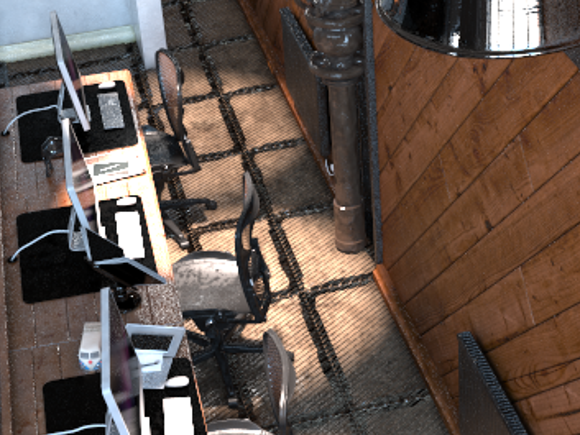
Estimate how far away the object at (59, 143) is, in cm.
822.5
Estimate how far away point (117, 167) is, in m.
8.211
